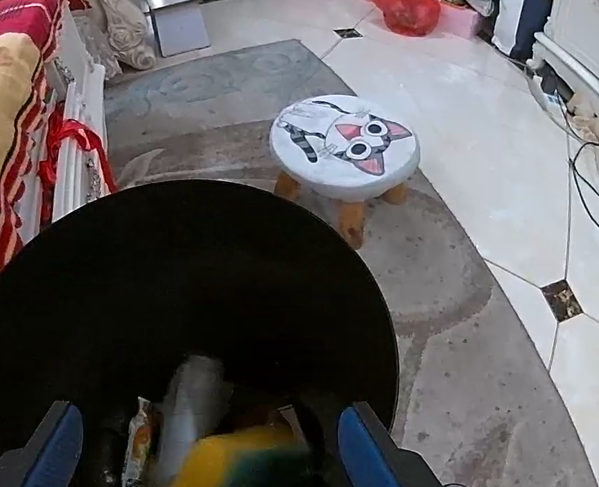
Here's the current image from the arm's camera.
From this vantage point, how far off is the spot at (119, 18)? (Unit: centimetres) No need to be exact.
111
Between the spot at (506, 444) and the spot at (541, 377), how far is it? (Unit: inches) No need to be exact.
6
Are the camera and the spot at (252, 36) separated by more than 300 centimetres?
No
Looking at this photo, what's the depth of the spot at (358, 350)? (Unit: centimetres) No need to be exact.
19
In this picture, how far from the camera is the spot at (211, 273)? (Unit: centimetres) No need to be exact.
24
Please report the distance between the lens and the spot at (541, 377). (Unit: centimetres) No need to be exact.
65
